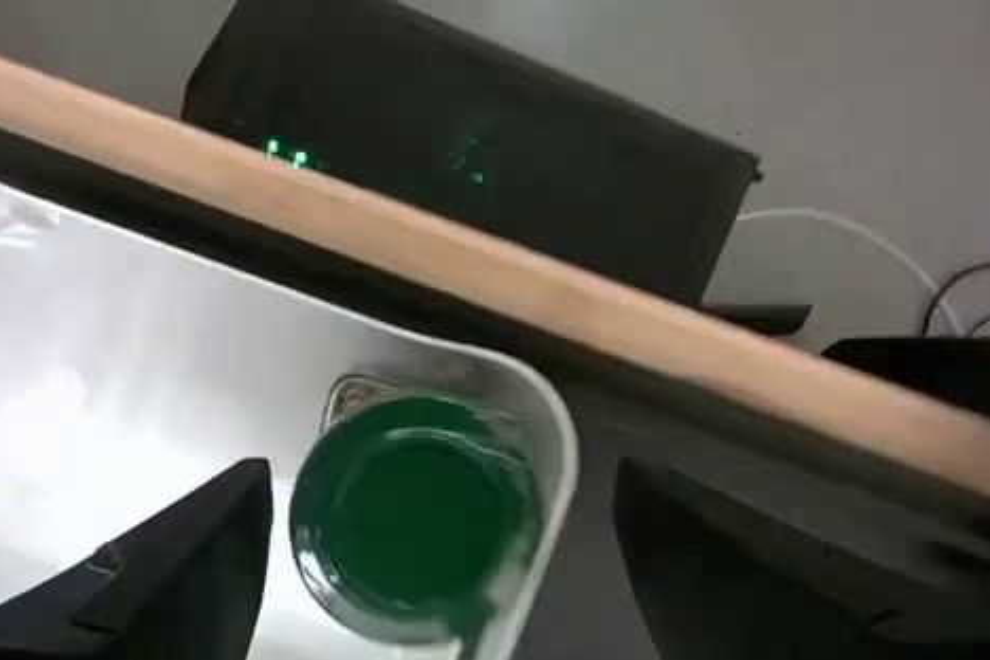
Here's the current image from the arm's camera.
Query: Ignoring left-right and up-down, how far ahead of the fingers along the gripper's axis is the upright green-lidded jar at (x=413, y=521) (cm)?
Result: 0.8
